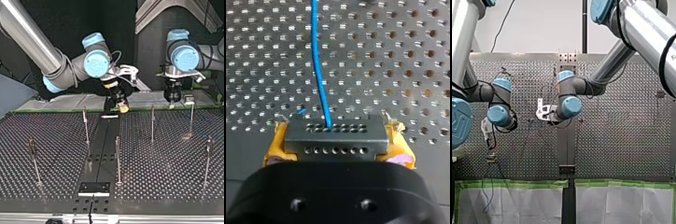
is the point at (391,66) further away than 70 cm from cam
Write 1 for yes and 0 for no.
Answer: 0
The point at (324,54) and the point at (229,194): distance?
Answer: 22.4 cm
Camera distance of the point at (349,18)?
Answer: 30.2 cm
How far away from the viewer does the point at (389,39) sit?
Answer: 29.4 cm
Which of the point at (229,194) or the point at (390,96) is the shorter distance from the camera?
Answer: the point at (390,96)
Distance from the point at (349,18) to the point at (391,66)?
Answer: 6.9 cm
From this vantage point, how far off is the point at (324,54)?
Answer: 31.4 cm
Find the distance between the point at (276,112) and the point at (389,39).
Answer: 15.6 cm
